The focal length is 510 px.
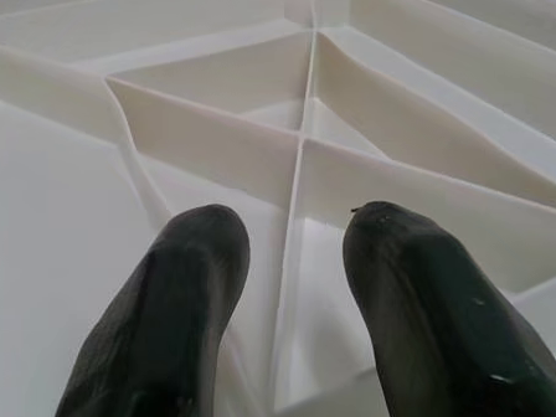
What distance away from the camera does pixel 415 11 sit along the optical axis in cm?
28.9

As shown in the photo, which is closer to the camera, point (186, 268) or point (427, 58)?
point (186, 268)

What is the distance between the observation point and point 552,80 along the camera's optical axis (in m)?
0.23

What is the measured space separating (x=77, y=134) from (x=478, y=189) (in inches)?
7.05

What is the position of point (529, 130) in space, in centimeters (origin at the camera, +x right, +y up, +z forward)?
(11.6, 3.6, 24.0)

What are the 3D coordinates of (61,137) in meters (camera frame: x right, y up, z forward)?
(-0.103, 0.034, 0.235)

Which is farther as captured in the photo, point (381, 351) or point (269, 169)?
point (269, 169)

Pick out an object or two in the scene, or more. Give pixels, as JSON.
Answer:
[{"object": "thin rib", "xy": [291, 283]}]

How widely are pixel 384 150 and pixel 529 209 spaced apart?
8.9 centimetres

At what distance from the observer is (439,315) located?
0.07 metres

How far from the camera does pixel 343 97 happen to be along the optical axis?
24.5 cm

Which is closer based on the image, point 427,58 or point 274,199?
point 274,199

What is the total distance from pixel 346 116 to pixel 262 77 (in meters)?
0.04

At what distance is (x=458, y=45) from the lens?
26.7 centimetres

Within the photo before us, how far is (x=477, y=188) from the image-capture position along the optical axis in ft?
0.49

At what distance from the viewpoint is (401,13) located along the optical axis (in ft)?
0.98

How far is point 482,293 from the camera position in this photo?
0.217 ft

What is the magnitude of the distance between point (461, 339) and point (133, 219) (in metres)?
0.15
